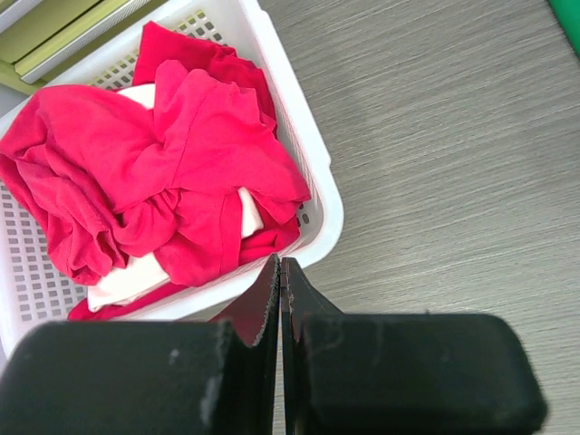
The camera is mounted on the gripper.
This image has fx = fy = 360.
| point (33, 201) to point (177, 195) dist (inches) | 7.7 |
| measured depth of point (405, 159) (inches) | 13.3 |
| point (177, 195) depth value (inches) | 12.1 |
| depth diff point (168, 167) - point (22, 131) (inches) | -2.7 |
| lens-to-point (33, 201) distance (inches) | 15.0 |
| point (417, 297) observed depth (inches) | 12.6 |
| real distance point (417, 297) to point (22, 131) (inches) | 16.8 |
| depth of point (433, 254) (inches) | 12.6 |
